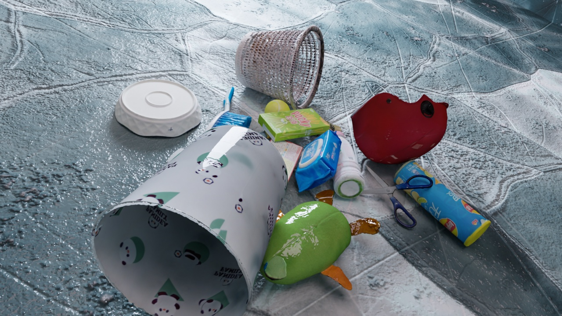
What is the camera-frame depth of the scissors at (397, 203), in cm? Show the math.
Edges: (366, 169), (433, 182)
True size across the view ≈ 14.9 cm
Size in pixels = √((433 − 366)² + (182 − 169)²) = 68 px
Focal length ≈ 400 px
Depth = focal length × true size / size in pixels = 400 × 14.9 / 68 = 87.6 cm
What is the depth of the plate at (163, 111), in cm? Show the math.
Edges: (115, 106), (201, 110)
True size across the view ≈ 20.9 cm
Size in pixels = √((201 − 115)² + (110 − 106)²) = 86 px
Depth = focal length × true size / size in pixels = 400 × 20.9 / 86 = 97.2 cm
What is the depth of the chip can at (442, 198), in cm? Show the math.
Edges: (399, 167), (481, 235)
True size across the view ≈ 23.4 cm
Size in pixels = √((481 − 399)² + (235 − 167)²) = 107 px
Depth = focal length × true size / size in pixels = 400 × 23.4 / 107 = 87.5 cm
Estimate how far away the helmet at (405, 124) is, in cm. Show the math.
Edges: (352, 128), (446, 128)
True size across the view ≈ 22.4 cm
Size in pixels = 446 − 352 = 94 px
Depth = focal length × true size / size in pixels = 400 × 22.4 / 94 = 95.3 cm
